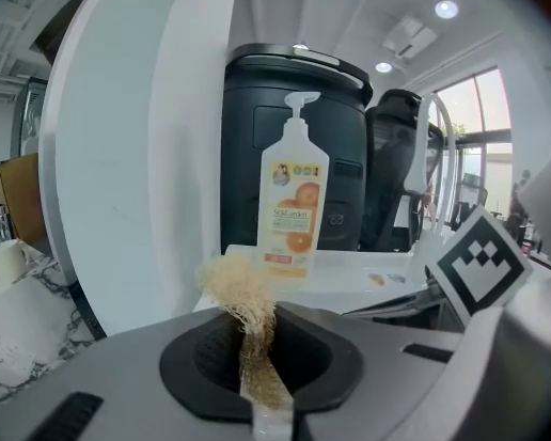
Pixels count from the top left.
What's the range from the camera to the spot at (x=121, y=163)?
11.6cm.
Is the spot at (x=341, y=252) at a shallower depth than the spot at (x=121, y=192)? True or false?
False.
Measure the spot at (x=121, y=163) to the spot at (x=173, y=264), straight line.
13.1cm.
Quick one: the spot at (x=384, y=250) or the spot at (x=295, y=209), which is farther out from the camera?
The spot at (x=384, y=250).
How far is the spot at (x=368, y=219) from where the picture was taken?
76.0cm.
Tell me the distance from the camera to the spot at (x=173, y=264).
17.3cm.
